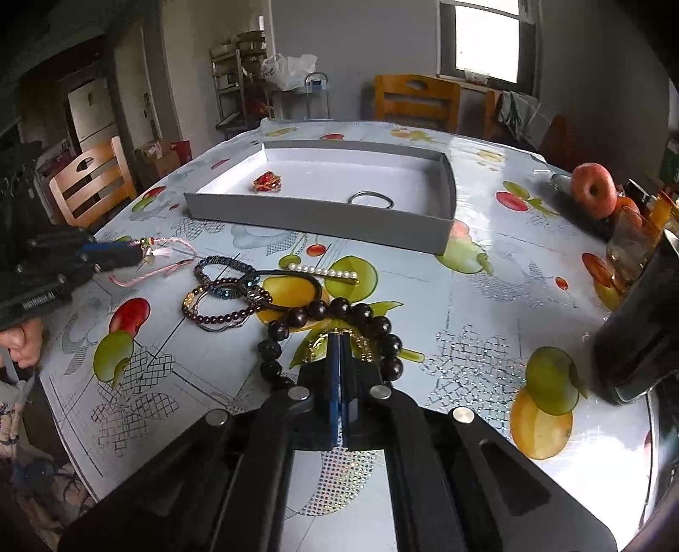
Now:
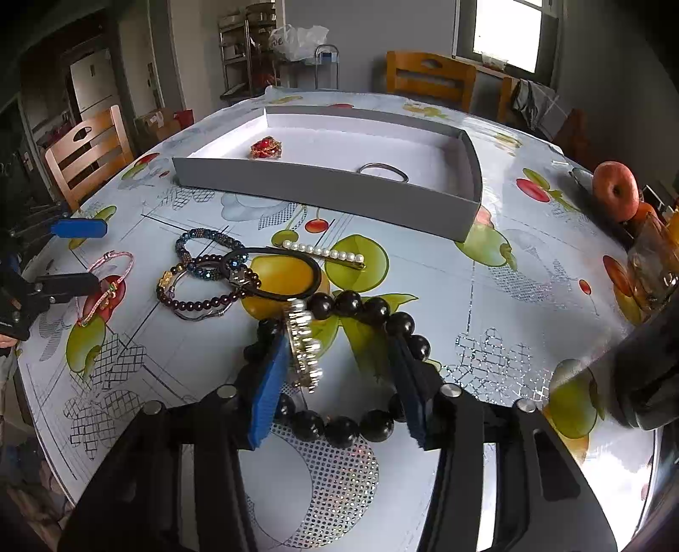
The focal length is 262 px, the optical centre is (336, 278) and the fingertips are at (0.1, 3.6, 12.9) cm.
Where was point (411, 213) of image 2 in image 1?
[395, 234]
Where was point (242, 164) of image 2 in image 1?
[247, 199]
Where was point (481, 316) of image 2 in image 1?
[459, 315]
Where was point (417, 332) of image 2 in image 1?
[393, 332]
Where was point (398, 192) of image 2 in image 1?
[384, 218]
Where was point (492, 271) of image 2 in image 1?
[469, 277]
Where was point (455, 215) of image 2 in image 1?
[433, 233]
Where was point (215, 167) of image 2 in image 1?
[224, 202]
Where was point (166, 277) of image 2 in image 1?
[189, 297]
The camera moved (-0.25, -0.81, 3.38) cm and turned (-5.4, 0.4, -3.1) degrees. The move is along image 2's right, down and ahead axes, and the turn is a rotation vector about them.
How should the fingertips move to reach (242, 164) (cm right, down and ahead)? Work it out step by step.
In image 1: (247, 199)
Lens distortion: too large to triangulate
Depth by eye ≈ 19.6 cm
Right of the camera ≈ -7.9 cm
Down from the camera ≈ -9.6 cm
From the fingertips = (right, down, depth) − fingertips = (-7.9, -9.6, 19.6) − (0.1, 3.6, 12.9) = (-8.0, -13.2, 6.7) cm
If I closed now, would that point be between the fingertips? no
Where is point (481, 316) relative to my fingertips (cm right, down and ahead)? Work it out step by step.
In image 1: (459, 315)
Lens distortion: too large to triangulate
Depth by eye ≈ 14.2 cm
Right of the camera ≈ 8.9 cm
Down from the camera ≈ 2.3 cm
From the fingertips = (right, down, depth) − fingertips = (8.9, 2.3, 14.2) − (0.1, 3.6, 12.9) = (8.8, -1.3, 1.3) cm
If I closed now, would that point be between the fingertips? no
